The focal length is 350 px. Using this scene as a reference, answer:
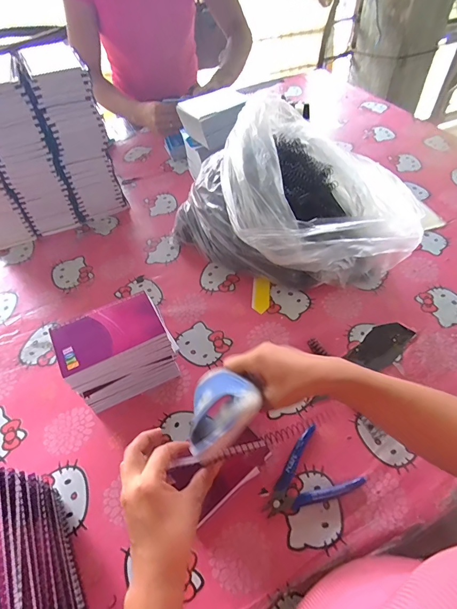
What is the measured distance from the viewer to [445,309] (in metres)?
0.584

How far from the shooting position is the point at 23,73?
0.570 meters

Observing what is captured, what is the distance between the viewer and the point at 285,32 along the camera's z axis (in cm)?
190.3

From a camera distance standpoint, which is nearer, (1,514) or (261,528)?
(1,514)

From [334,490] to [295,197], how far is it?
1.425 feet

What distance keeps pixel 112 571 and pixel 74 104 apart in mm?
703

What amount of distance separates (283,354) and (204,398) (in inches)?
3.83

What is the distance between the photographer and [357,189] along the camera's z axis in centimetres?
63.0

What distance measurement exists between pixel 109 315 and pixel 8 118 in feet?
1.357

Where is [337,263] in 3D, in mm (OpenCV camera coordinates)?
(175, -65, 565)

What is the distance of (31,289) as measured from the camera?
0.662 m

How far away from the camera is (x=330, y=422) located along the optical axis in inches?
18.75

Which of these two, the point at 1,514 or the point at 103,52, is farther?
the point at 103,52

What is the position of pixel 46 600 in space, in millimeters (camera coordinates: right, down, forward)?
(-158, 257, 306)

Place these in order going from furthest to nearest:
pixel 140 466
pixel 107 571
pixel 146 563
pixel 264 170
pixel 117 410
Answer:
pixel 264 170 > pixel 117 410 > pixel 107 571 > pixel 140 466 > pixel 146 563

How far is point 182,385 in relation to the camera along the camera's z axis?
20.65 inches

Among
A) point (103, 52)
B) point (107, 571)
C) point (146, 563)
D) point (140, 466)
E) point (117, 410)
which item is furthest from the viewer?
point (103, 52)

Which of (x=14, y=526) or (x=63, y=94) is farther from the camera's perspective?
(x=63, y=94)

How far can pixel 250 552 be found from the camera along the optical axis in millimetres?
391

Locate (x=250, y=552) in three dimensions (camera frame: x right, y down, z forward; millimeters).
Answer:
(24, 275, 391)

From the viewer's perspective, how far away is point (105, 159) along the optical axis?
71.3 centimetres

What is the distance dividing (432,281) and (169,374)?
48.2 cm

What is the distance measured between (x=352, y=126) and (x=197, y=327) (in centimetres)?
88.1
